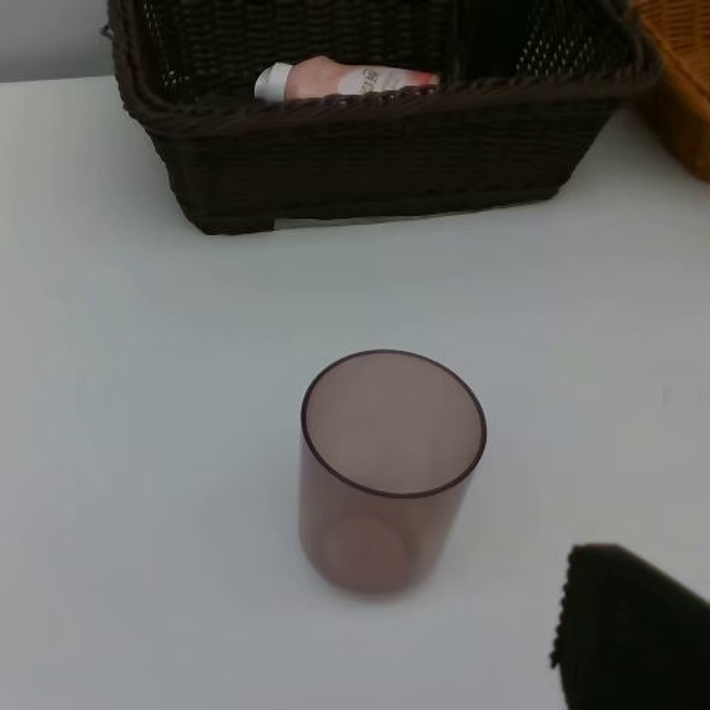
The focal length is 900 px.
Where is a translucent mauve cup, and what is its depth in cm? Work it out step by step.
Location: (392, 422)
Opposite edges: (389, 591), (396, 351)
Apparent size = sqrt((396 - 389)^2 + (591 - 351)^2) = 240 px
Physical size: about 10.1 cm
Depth = focal length * physical size / apparent size = 900 * 10.1 / 240 = 37.9 cm
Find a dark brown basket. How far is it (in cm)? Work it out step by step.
Location: (465, 144)
Opposite edges: (132, 116), (608, 116)
Apparent size = 608 - 132 = 476 px
Physical size: about 25.3 cm
Depth = focal length * physical size / apparent size = 900 * 25.3 / 476 = 47.8 cm
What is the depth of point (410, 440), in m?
0.383
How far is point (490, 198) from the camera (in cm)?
54.0
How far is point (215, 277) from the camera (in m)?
0.517
